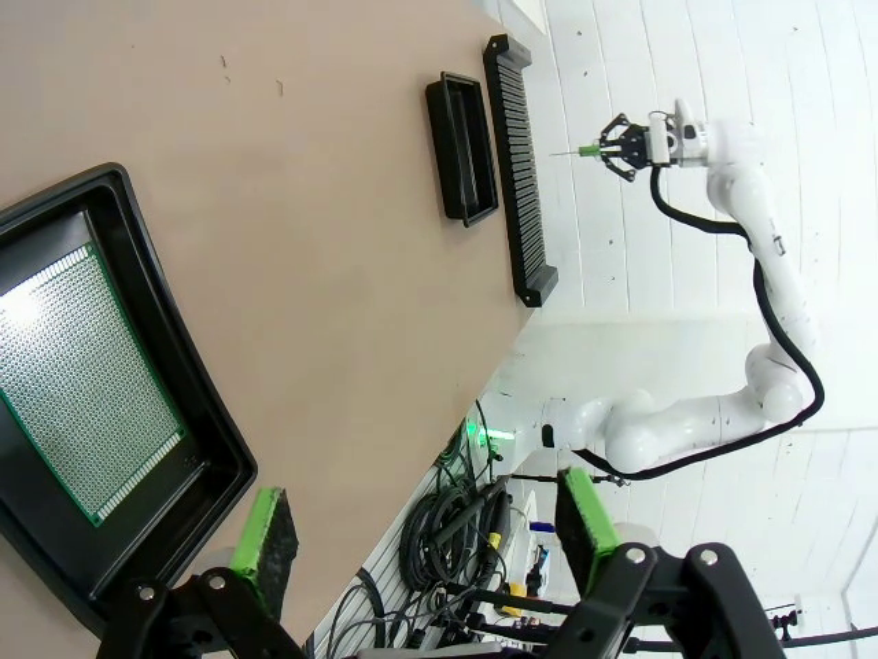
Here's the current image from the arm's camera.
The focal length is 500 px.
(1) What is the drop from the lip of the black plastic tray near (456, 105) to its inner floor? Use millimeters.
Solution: 24
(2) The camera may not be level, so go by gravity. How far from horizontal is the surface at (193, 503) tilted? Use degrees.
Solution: 69
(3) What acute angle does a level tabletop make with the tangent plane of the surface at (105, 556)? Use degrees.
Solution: 1
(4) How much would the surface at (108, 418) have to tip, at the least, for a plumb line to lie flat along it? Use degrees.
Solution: 89
